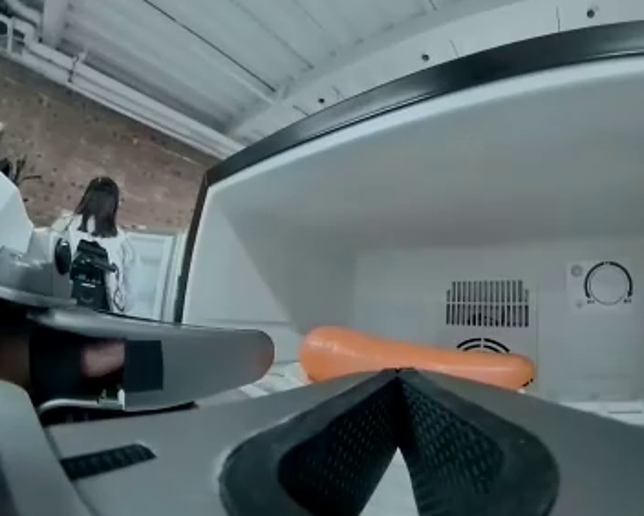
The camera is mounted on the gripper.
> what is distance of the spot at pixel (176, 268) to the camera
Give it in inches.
67.7
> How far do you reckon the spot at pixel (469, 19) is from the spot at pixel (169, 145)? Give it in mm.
2772
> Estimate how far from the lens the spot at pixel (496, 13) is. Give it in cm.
94.6
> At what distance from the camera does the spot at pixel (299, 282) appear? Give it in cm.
30.6
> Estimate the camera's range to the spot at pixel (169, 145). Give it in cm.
259.6
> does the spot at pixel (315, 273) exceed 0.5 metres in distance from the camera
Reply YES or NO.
NO
